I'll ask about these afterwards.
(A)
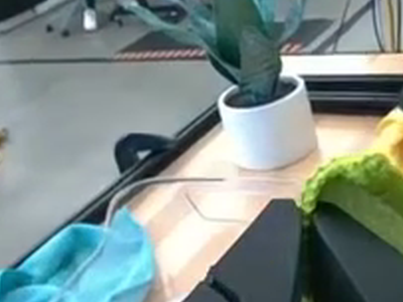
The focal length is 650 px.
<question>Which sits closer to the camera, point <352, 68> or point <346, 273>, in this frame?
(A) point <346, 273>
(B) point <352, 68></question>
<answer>(A)</answer>
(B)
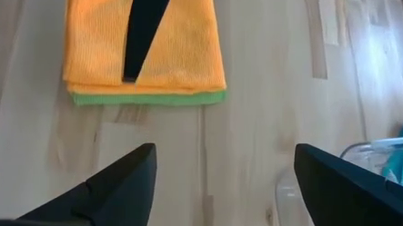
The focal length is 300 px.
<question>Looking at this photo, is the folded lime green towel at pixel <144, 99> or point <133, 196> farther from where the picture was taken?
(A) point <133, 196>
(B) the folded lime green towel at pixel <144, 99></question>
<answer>(B)</answer>
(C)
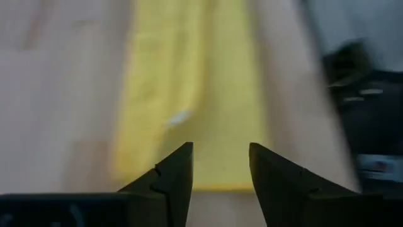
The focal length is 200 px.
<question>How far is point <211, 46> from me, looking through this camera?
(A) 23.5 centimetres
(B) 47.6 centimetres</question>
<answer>(A)</answer>
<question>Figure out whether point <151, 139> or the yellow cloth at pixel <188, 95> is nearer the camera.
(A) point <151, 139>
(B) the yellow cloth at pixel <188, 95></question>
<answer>(A)</answer>
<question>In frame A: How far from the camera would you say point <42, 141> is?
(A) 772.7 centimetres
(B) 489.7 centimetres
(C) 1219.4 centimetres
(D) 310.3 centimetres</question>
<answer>(D)</answer>
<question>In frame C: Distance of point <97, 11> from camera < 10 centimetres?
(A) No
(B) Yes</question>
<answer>(A)</answer>
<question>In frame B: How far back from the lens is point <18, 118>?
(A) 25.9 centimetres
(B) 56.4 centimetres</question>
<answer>(A)</answer>
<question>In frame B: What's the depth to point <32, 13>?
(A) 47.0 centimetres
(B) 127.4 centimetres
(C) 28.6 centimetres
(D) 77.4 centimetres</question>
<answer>(C)</answer>
